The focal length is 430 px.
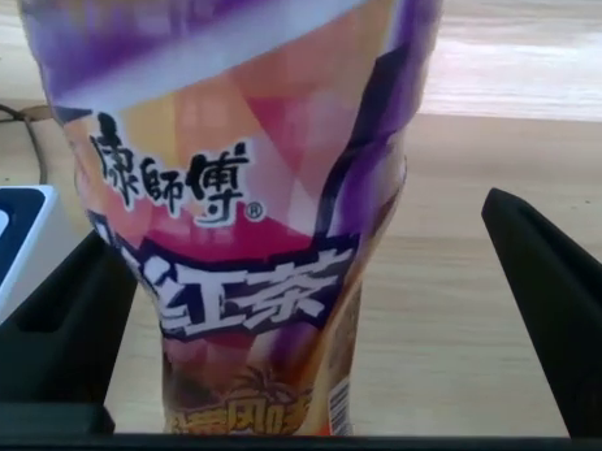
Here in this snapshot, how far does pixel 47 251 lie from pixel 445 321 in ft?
0.629

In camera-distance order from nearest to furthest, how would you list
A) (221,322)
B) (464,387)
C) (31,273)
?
(221,322) < (31,273) < (464,387)

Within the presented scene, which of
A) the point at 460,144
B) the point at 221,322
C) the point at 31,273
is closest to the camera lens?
the point at 221,322

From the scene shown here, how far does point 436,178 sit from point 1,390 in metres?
0.325

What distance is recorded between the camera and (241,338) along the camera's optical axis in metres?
0.074

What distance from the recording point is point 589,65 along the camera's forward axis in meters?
0.425

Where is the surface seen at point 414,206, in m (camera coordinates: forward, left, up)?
(0.311, -0.081, 0.014)

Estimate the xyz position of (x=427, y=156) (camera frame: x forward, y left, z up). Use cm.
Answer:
(37.2, -10.9, 6.0)

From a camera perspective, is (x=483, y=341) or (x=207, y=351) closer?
(x=207, y=351)

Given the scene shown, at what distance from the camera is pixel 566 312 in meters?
0.088

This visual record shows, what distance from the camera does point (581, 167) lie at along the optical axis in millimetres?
365

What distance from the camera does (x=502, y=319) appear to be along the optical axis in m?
0.228

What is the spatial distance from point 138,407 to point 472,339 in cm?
16.2

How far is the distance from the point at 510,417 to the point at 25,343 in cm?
19.0

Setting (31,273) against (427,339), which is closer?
(31,273)

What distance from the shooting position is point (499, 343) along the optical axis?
0.216 meters

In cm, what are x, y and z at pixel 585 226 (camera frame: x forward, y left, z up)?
(29.7, -19.6, -0.1)

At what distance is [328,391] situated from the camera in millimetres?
98

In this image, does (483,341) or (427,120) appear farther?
(427,120)

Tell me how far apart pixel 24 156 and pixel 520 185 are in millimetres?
422

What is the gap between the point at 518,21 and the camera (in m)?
0.405

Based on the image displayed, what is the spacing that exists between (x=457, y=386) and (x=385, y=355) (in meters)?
0.034

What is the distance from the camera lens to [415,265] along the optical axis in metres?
0.260
